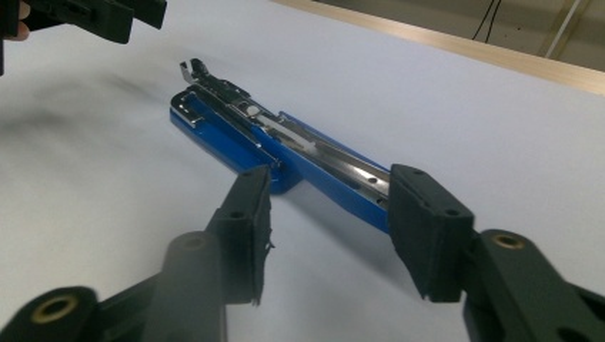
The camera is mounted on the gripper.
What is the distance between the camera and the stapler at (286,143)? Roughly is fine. Approx. 7 inches.
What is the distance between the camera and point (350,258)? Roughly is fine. Approx. 6 inches.
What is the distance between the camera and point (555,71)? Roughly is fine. Approx. 13 inches.
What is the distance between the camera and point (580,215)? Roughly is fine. Approx. 7 inches.
